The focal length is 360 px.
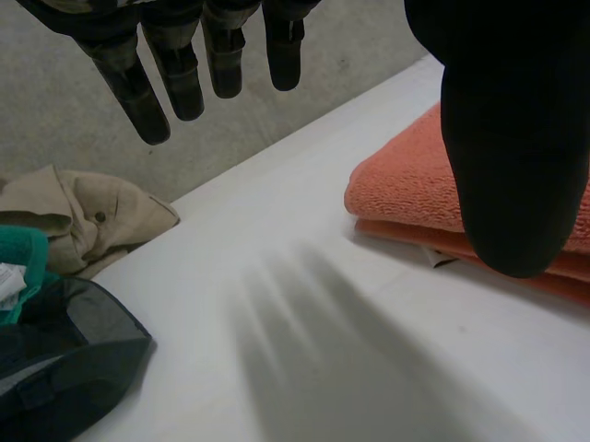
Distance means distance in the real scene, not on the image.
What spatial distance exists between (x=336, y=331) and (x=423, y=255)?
81 millimetres

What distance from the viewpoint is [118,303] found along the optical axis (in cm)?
34.5

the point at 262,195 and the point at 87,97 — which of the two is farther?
the point at 87,97

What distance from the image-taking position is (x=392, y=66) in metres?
0.778

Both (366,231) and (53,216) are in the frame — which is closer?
(366,231)

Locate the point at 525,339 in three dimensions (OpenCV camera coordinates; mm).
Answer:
(106, 53, 166)

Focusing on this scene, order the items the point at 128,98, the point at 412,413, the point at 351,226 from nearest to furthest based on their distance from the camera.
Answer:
the point at 128,98 → the point at 412,413 → the point at 351,226

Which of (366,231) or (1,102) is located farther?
(1,102)

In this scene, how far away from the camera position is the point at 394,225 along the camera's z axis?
0.258 m

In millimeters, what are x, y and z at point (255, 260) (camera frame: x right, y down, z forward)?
(-38, 34, 344)

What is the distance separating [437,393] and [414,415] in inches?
0.58

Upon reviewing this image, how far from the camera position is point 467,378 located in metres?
0.163

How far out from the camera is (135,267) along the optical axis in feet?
1.534

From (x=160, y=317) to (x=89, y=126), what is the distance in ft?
1.486

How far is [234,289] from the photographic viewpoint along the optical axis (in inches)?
12.45

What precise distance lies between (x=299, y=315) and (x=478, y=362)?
0.118 m

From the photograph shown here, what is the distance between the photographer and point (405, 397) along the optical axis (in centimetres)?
16.8

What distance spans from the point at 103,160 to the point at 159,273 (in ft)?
1.119

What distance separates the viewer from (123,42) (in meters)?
0.105

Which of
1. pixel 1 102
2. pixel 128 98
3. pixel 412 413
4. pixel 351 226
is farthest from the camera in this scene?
pixel 1 102

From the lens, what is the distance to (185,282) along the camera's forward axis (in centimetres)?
37.0

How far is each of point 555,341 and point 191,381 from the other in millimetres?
210

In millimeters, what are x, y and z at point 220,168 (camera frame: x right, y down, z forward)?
(-150, -112, 721)
